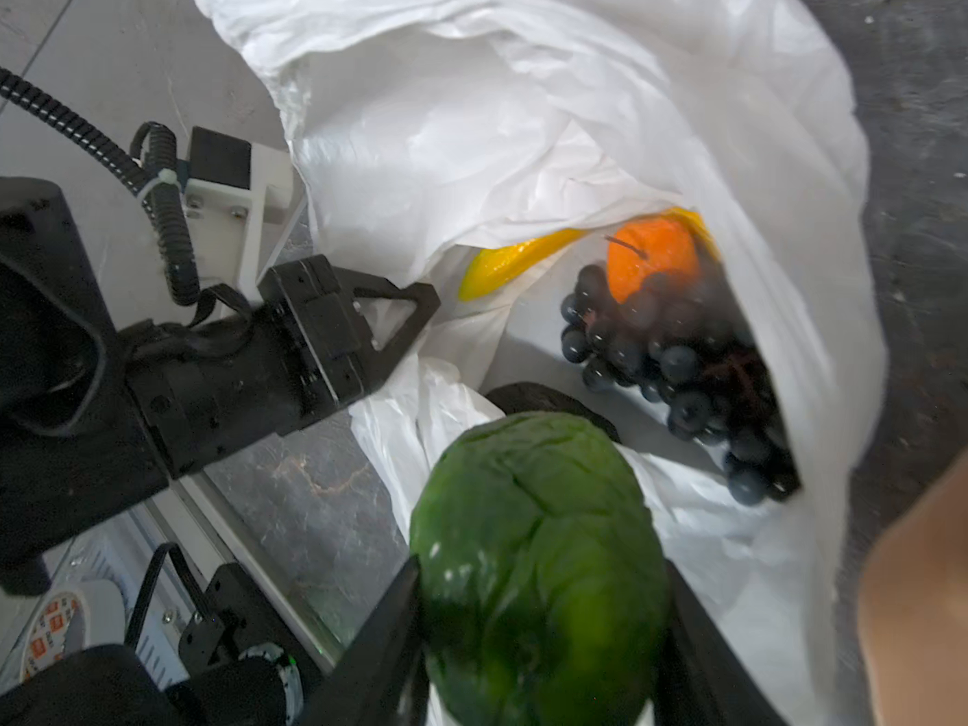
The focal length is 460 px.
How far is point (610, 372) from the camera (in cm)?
25.3
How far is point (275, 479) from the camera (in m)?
0.371
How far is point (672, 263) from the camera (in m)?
0.232
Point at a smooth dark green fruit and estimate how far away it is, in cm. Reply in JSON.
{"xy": [534, 544], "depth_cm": 7.7}
